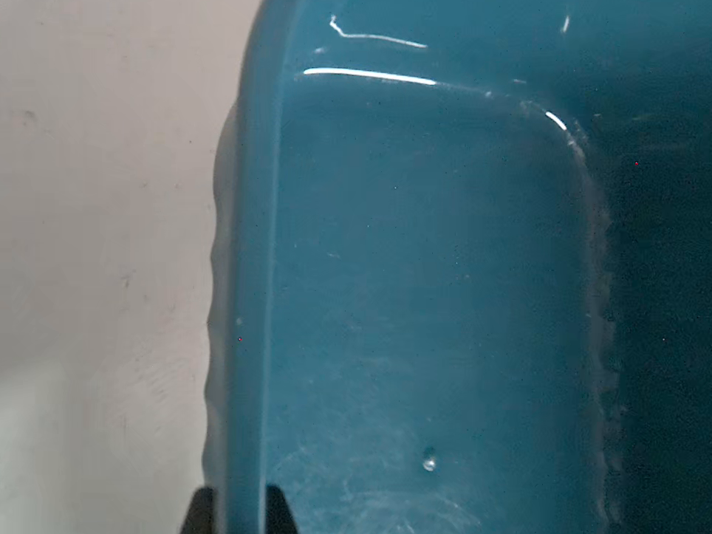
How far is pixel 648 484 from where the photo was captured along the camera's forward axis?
0.594 feet

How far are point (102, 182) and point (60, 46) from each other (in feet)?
0.117

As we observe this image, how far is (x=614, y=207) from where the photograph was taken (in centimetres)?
18.6

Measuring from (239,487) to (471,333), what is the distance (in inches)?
4.30

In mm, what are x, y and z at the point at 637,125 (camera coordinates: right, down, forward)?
(85, -43, 178)

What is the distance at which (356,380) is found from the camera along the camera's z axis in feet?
0.493

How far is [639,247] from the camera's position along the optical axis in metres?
0.183

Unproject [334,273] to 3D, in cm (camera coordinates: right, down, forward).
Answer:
(-0.8, 0.1, 14.6)

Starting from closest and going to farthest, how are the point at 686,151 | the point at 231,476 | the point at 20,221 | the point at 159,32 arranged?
the point at 231,476 < the point at 20,221 < the point at 159,32 < the point at 686,151

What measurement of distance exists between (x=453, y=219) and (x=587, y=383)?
0.226 feet

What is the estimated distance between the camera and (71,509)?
12.9 cm

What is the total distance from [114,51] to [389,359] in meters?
0.117

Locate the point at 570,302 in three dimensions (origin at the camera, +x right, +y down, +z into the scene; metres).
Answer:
(0.066, 0.010, 0.182)

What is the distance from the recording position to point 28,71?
0.343 feet

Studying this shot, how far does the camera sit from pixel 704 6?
14.3 centimetres

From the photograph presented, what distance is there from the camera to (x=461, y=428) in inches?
6.57

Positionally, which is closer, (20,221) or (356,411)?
(20,221)

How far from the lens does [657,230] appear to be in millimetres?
180

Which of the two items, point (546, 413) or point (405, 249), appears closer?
point (405, 249)

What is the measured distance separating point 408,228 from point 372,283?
19 millimetres

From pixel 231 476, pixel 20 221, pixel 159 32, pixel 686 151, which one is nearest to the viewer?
pixel 231 476

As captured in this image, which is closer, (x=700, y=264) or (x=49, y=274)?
(x=49, y=274)

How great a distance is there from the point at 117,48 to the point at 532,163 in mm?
133
